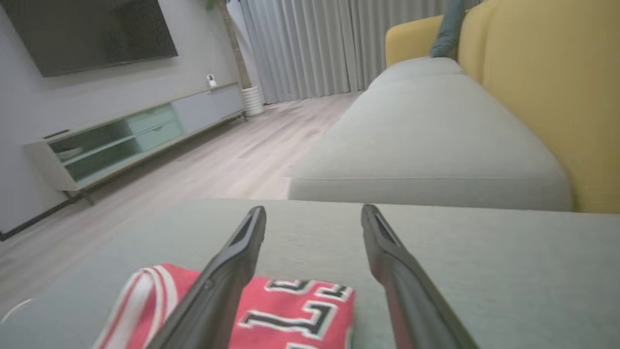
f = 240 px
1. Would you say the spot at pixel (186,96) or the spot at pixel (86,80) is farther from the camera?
spot at pixel (186,96)
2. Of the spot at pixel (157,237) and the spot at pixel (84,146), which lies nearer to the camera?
spot at pixel (157,237)
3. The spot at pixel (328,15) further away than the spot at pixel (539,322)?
yes
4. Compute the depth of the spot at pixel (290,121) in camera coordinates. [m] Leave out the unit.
2.60
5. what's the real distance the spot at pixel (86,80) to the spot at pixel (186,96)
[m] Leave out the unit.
0.76
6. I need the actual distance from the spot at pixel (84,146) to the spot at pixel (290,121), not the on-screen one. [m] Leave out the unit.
1.77
